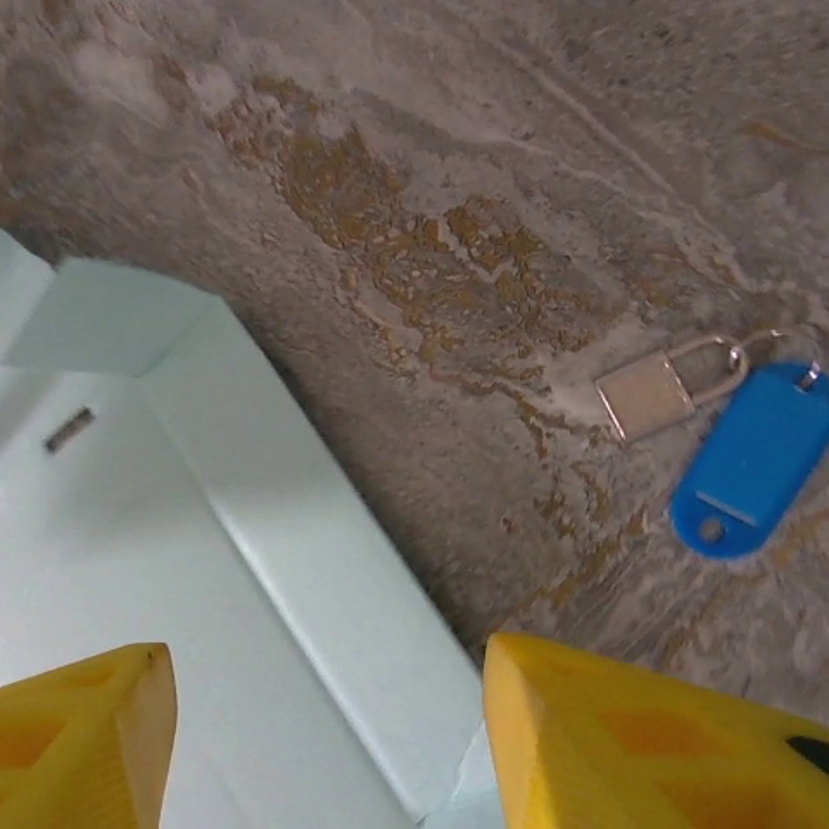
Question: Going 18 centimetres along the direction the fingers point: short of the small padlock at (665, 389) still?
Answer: No.

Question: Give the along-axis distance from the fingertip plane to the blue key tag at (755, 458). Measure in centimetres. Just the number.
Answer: 6.6

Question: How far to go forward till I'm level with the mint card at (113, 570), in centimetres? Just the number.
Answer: 9.5

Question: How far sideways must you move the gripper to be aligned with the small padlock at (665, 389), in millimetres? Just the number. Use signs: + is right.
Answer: 81

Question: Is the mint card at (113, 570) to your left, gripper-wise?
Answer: Yes.

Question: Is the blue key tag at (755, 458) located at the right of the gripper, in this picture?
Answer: Yes.

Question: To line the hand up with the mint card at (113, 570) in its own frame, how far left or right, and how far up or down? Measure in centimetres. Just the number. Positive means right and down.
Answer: [-6.4, 5.8]

